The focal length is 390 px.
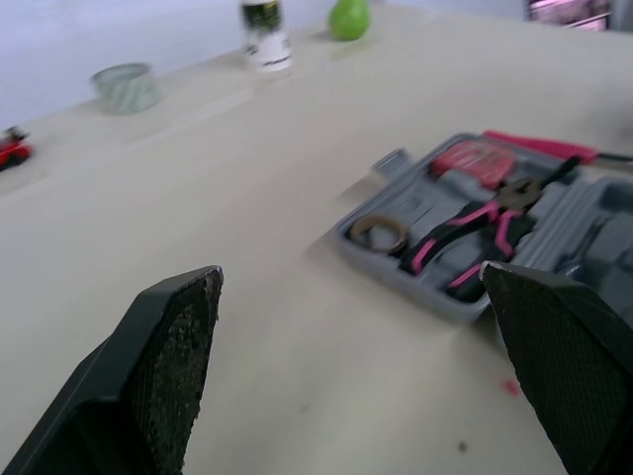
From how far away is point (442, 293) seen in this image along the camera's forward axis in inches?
9.57

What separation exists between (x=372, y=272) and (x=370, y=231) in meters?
0.036

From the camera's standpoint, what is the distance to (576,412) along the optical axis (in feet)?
0.224

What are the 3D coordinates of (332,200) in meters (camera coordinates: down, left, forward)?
(-0.034, -0.012, 0.344)

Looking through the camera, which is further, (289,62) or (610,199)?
(289,62)

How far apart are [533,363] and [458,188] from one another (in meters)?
0.259

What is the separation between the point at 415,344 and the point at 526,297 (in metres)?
0.152

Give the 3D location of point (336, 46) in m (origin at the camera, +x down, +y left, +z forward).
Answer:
(-0.360, -0.034, 0.722)

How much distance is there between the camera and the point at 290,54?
65.3 centimetres

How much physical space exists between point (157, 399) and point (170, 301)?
0.017 m

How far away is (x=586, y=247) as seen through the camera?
0.856ft

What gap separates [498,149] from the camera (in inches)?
13.94

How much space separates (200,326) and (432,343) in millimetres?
172

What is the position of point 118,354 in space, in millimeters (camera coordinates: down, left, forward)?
(18, 32, 61)

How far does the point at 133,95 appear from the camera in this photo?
546 mm

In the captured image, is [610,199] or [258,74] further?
[258,74]

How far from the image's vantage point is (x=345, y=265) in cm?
28.0

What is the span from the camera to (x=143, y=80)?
546 millimetres

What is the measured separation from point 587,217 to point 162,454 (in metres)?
0.315

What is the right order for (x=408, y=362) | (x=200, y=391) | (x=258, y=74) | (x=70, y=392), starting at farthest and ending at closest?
1. (x=258, y=74)
2. (x=408, y=362)
3. (x=200, y=391)
4. (x=70, y=392)

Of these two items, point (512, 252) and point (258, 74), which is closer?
point (512, 252)

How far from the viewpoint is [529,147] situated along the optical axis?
376mm

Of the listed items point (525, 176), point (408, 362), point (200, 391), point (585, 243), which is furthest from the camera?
point (525, 176)
